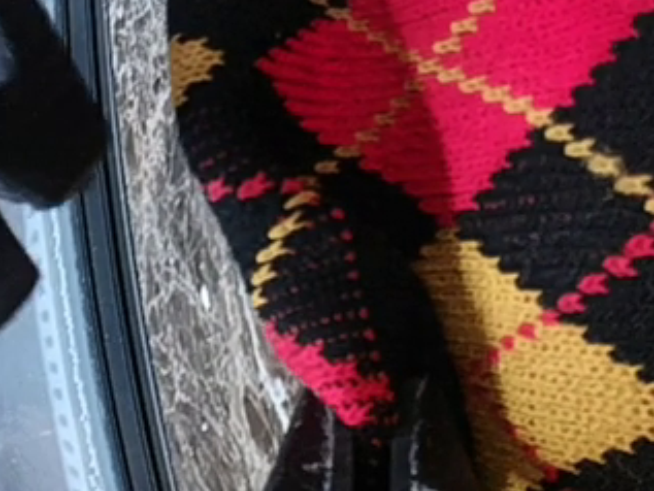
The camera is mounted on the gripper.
Operator: Roughly how far is pixel (306, 345) from pixel (71, 153) in the actual scene, in inches?
Robot: 1.4 in
Operator: Work out how far pixel (428, 459) is from the camera's viewpoint. Answer in inches.
Robot: 2.6 in
Operator: Give me the range from the camera to pixel (106, 166). Answer in inches.
Robot: 8.2 in
Operator: Let me know the depth of pixel (324, 341). Answer in inches.
Robot: 3.0 in
